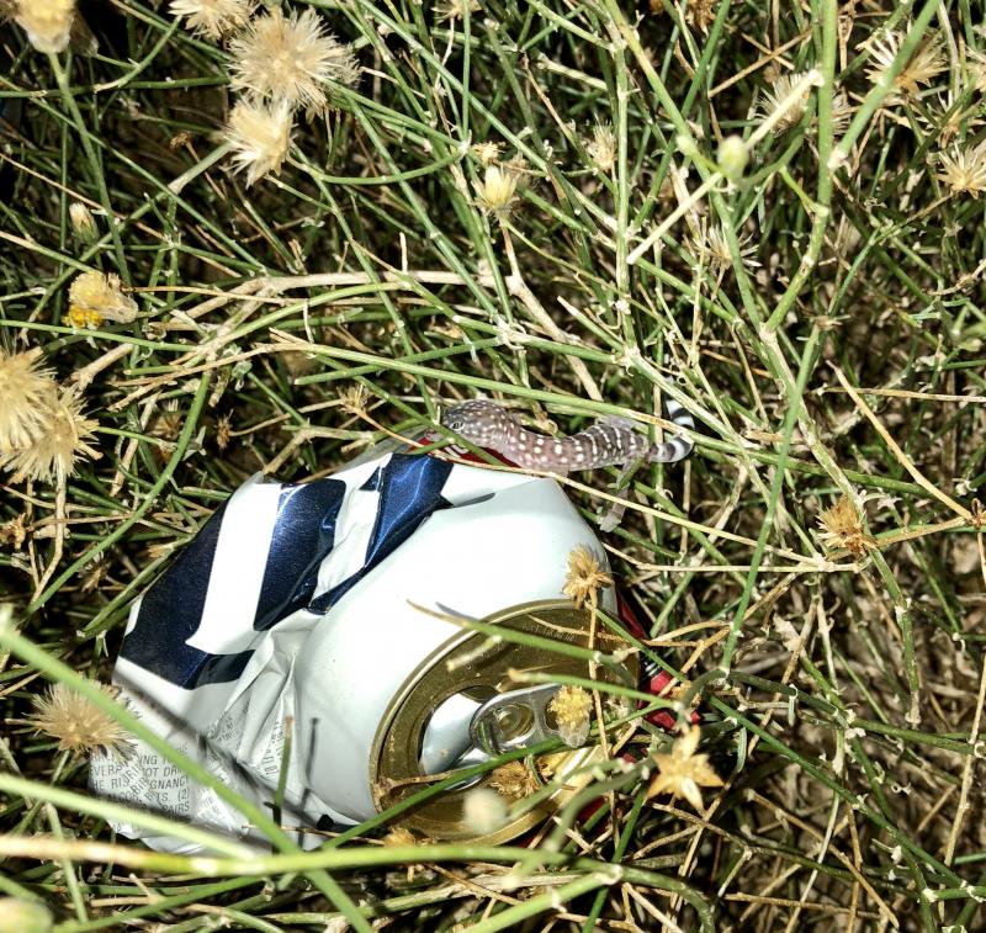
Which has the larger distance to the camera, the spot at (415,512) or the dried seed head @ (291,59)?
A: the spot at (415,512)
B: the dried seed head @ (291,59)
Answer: A
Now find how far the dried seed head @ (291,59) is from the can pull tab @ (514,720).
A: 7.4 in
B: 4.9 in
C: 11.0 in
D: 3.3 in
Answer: B
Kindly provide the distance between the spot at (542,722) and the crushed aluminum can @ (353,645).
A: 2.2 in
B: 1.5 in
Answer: B
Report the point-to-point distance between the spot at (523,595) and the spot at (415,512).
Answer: 1.1 in.
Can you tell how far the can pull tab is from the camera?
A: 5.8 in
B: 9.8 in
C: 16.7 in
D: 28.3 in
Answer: B
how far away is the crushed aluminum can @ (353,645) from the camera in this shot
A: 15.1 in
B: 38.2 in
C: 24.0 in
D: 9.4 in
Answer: D
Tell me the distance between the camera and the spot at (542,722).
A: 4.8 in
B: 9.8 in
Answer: B
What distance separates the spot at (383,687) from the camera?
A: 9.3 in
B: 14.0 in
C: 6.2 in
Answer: A
